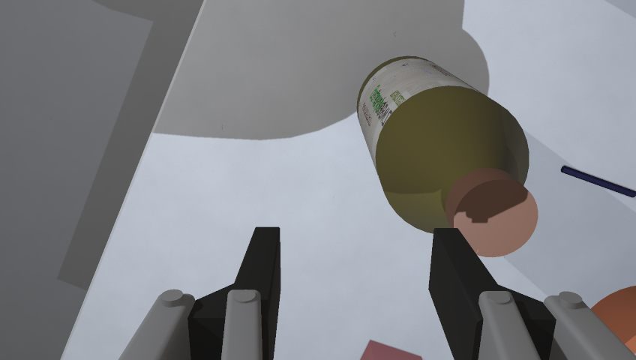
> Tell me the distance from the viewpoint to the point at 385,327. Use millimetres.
444 mm.
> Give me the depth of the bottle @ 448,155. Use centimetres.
22.3 cm.
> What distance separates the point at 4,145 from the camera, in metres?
1.197 m.
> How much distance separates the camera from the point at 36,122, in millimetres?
1182 mm.
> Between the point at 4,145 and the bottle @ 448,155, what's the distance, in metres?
1.214 m.
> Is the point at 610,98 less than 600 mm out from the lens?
Yes.
